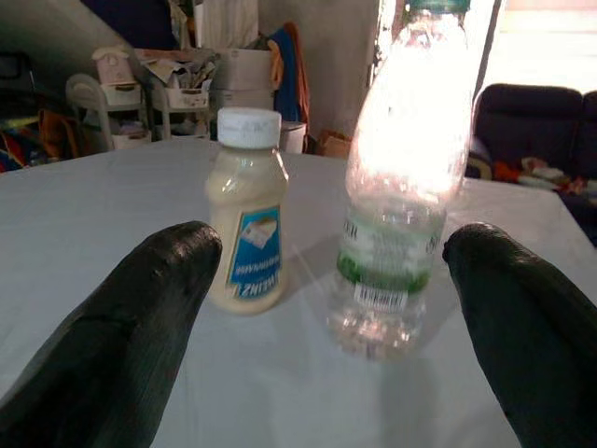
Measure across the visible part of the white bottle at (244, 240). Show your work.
True size ≈ 14.0 cm
Edges: (243, 313), (248, 108)
Apparent size = √((248 − 243)² + (313 − 108)²) = 205 px
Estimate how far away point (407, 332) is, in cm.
24.0
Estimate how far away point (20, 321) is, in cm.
25.0
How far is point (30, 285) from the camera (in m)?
0.288
